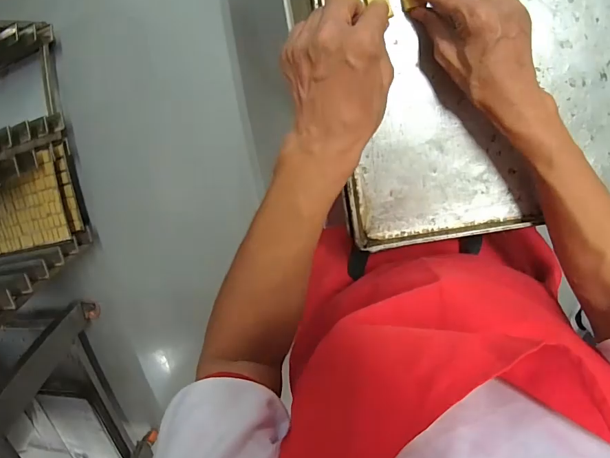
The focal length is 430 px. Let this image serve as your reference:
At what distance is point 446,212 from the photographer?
1.318ft

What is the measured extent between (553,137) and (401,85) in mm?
146

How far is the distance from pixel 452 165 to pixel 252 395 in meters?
0.275

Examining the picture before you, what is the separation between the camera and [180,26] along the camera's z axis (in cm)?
120.7

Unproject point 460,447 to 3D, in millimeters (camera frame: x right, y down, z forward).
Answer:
(81, 119, 197)

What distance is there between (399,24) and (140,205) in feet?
4.114

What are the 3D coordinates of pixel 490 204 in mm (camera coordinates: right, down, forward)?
(183, -27, 394)

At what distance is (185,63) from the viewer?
1.254 meters

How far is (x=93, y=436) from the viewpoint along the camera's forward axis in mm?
1496

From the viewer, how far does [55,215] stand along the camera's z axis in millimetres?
1183

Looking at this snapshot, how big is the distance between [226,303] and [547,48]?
15.42 inches

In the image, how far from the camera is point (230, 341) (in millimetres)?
350

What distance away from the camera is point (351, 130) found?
316 mm

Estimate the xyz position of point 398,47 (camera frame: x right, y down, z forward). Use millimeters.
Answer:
(80, -169, 359)

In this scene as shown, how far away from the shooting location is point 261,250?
0.352 metres

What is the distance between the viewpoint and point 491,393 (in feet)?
0.781
